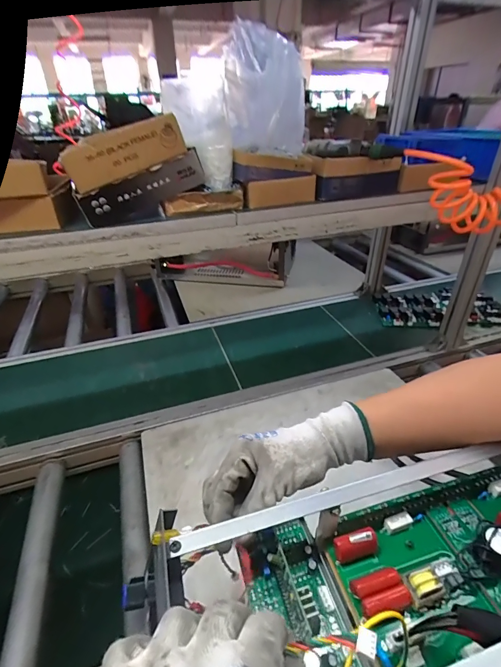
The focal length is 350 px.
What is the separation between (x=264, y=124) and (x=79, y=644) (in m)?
1.482

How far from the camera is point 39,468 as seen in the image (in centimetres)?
69.5

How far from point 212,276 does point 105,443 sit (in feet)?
2.632

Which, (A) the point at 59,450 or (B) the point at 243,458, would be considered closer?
(B) the point at 243,458

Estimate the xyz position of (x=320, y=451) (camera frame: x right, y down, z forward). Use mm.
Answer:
(61, 103, 305)

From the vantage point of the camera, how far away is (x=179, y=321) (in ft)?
3.732

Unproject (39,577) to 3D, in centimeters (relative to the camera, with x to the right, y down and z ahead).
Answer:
(-30.5, 35.4, 50.4)

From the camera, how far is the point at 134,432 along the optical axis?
2.377ft

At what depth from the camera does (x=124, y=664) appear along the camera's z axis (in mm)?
163

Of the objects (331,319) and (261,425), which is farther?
(331,319)

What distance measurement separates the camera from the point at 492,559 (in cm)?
24.9

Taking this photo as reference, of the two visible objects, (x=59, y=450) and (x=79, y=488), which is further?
(x=79, y=488)

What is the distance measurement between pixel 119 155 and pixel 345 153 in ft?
1.315

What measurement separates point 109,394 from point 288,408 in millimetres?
416

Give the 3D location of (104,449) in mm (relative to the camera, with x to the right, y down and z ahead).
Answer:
(-304, 241, 725)

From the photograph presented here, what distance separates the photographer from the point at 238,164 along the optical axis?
1.972 feet

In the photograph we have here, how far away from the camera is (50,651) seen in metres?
1.017

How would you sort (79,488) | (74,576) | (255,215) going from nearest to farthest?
(255,215)
(74,576)
(79,488)

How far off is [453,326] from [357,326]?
0.798ft

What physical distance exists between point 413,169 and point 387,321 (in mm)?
456

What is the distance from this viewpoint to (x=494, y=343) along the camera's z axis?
0.980 m

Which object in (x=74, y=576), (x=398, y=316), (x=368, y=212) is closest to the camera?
(x=368, y=212)

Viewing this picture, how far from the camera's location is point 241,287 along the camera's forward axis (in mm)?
1312
